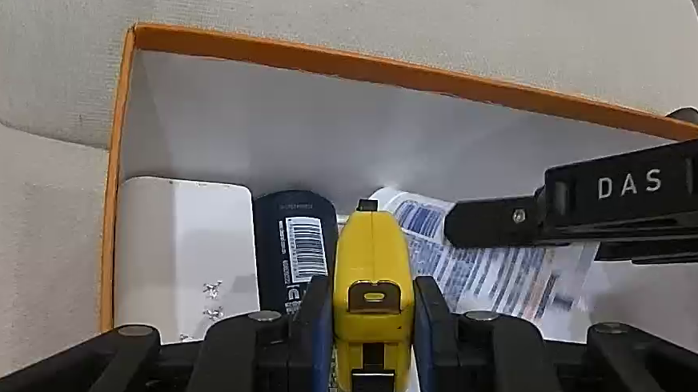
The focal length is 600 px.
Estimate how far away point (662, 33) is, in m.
0.536
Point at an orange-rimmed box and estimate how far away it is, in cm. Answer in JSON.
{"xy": [378, 70], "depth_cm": 23.8}
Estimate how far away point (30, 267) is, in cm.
26.4
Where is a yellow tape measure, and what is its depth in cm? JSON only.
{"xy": [371, 294], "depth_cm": 12.8}
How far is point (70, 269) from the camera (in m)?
0.276
